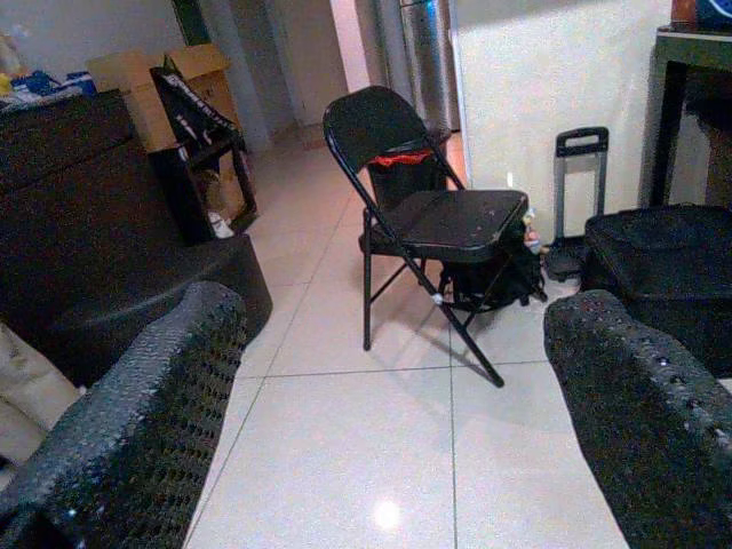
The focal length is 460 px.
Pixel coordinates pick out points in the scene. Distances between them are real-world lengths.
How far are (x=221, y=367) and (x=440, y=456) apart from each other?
1.004 m

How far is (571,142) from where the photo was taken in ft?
4.324

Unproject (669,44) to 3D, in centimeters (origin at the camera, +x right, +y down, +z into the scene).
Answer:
(73.7, -54.4, 112.0)

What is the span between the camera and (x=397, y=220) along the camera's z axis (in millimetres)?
1220

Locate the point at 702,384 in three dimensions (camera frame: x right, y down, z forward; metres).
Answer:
(0.047, 0.016, 0.064)

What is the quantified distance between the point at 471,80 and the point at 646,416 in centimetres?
135.5

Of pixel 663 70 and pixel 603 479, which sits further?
pixel 663 70

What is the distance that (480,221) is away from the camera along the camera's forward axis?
3.638ft

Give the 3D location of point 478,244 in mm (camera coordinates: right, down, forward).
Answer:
(249, -54, 1024)

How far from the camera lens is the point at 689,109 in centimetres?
121.3

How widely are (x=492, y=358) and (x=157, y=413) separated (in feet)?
3.973

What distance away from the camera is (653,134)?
125.4 cm

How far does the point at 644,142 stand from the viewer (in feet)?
4.229

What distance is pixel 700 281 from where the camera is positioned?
93.4 cm

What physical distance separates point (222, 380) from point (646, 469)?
0.074 m

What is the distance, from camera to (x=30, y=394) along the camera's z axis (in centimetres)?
102.9

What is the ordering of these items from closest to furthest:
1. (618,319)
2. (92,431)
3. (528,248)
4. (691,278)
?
(92,431) < (618,319) < (691,278) < (528,248)

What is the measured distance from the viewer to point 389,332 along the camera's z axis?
1.372m

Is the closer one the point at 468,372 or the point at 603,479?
the point at 603,479

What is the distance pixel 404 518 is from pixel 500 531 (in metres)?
0.182

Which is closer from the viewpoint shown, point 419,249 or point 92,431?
point 92,431

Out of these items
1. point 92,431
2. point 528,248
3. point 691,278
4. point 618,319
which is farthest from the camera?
point 528,248
